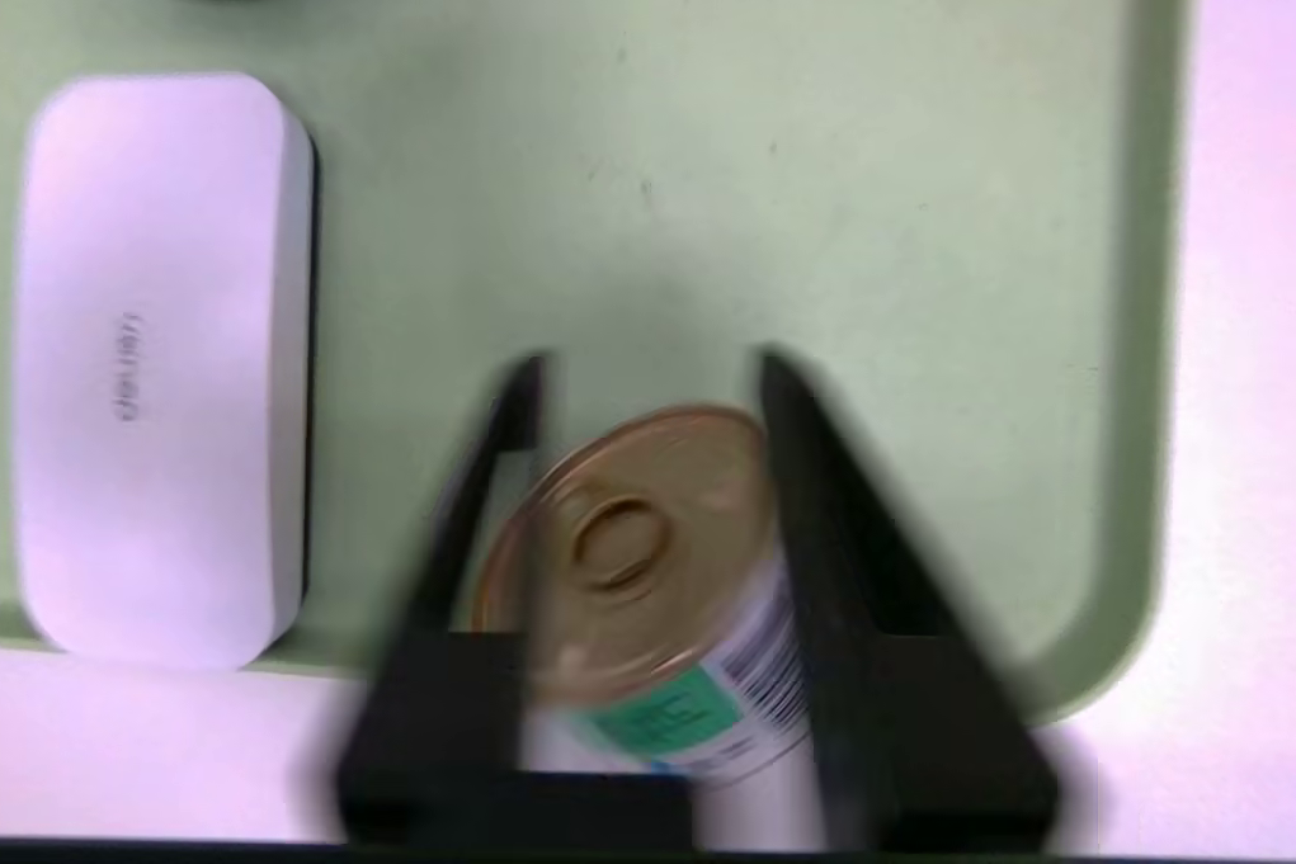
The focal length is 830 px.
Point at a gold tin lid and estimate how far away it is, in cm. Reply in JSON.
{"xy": [651, 506], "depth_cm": 12.4}
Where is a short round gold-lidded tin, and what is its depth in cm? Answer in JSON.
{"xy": [663, 631], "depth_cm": 11.7}
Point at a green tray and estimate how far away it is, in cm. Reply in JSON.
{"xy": [686, 155], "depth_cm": 19.0}
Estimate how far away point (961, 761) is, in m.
0.067
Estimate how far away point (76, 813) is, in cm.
21.4
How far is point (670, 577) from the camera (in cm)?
11.9
